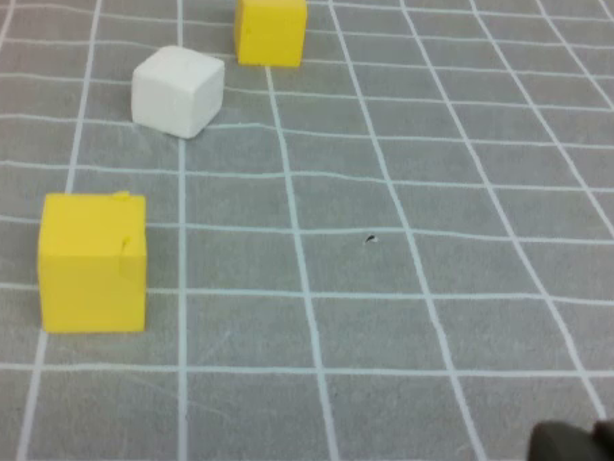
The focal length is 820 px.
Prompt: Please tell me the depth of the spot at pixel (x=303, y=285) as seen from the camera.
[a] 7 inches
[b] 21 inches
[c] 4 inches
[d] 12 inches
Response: [d] 12 inches

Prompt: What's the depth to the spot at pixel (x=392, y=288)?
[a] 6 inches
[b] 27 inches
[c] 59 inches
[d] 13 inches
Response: [d] 13 inches

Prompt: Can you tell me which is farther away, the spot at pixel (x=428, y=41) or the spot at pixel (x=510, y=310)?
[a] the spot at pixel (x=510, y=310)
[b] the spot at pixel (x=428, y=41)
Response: [b] the spot at pixel (x=428, y=41)

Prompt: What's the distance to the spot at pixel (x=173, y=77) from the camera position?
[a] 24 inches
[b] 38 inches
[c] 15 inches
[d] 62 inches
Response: [c] 15 inches

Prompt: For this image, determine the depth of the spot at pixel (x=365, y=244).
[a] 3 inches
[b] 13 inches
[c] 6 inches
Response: [b] 13 inches

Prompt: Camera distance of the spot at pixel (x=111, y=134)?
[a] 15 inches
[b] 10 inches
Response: [a] 15 inches

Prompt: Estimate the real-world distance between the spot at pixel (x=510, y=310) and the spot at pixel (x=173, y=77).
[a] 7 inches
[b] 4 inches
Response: [a] 7 inches

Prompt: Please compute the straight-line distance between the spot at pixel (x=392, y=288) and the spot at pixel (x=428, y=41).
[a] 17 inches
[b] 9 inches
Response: [b] 9 inches

